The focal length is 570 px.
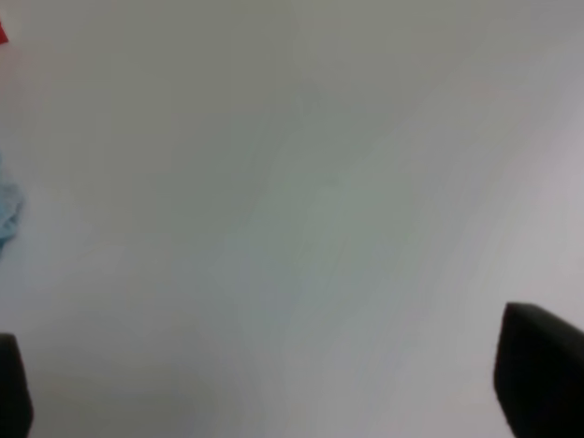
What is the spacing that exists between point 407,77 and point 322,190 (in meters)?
0.147

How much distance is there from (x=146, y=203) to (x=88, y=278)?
72 millimetres

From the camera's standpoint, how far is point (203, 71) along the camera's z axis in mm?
521

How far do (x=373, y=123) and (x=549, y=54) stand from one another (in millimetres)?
184

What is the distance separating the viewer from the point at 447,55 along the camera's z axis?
1.735ft

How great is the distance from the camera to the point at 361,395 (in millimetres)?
358

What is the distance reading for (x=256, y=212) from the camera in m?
0.436

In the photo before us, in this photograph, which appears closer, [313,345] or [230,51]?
[313,345]

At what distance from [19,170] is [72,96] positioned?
85mm

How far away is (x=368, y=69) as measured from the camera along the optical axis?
52.1 centimetres

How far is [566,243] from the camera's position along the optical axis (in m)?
0.417

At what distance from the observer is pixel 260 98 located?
19.77 inches

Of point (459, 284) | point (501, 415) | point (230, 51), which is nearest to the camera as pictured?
point (501, 415)

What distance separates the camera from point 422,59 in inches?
20.74

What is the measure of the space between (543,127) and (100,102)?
374 millimetres

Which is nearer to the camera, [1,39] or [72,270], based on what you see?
[72,270]

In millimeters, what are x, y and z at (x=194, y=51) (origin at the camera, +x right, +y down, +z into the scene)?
(-90, -155, 537)

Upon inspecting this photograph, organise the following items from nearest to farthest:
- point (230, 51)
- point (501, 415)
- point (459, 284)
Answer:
point (501, 415)
point (459, 284)
point (230, 51)

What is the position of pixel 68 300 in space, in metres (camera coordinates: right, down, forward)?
(-0.153, 0.056, 0.397)

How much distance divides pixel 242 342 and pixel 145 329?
0.216 ft

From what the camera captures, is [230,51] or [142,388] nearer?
[142,388]

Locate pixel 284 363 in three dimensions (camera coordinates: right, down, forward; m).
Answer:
(-0.005, 0.094, 0.370)

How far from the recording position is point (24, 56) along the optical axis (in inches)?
20.98
